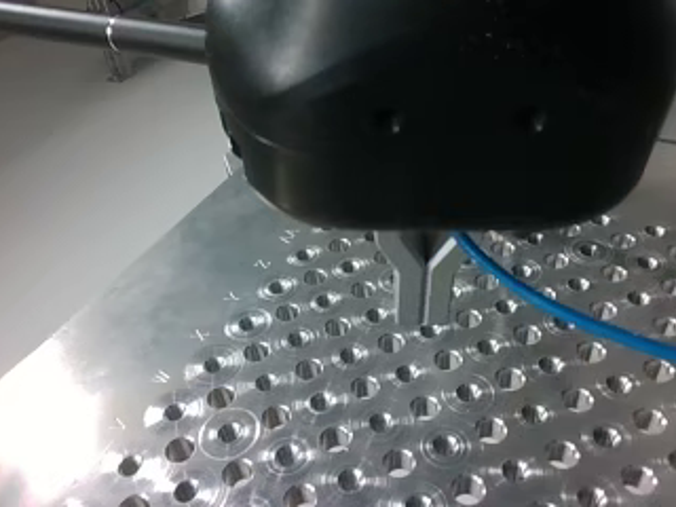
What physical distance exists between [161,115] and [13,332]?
85.5 centimetres

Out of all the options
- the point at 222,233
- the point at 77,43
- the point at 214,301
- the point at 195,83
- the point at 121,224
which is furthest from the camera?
the point at 195,83

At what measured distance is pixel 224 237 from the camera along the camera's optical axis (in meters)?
0.265

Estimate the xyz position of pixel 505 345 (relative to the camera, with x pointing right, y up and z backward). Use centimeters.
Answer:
(5.4, -3.0, -20.5)

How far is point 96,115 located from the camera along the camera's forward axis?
1.935 meters

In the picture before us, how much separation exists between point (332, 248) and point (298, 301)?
3.2 cm

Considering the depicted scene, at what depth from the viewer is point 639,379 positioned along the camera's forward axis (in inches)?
7.44

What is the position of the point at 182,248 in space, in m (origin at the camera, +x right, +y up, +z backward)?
(-0.062, 0.002, -0.263)

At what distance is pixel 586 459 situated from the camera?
171 millimetres

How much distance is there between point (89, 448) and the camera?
0.629 feet

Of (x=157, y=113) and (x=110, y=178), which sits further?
(x=157, y=113)

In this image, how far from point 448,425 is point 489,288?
64 mm

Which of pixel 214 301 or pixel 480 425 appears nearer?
pixel 480 425

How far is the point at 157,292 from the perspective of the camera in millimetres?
243

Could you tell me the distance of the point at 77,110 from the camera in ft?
6.446

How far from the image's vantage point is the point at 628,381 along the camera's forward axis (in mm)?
189

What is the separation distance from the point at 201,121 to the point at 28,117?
1.778 feet

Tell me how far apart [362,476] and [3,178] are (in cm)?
177.1

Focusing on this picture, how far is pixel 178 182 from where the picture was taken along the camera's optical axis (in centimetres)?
160.7

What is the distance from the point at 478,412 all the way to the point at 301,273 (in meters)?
0.089

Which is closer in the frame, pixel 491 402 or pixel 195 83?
pixel 491 402

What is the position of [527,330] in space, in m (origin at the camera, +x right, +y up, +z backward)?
(0.063, -0.026, -0.210)

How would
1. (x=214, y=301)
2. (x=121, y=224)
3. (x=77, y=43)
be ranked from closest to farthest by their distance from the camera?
(x=214, y=301), (x=77, y=43), (x=121, y=224)
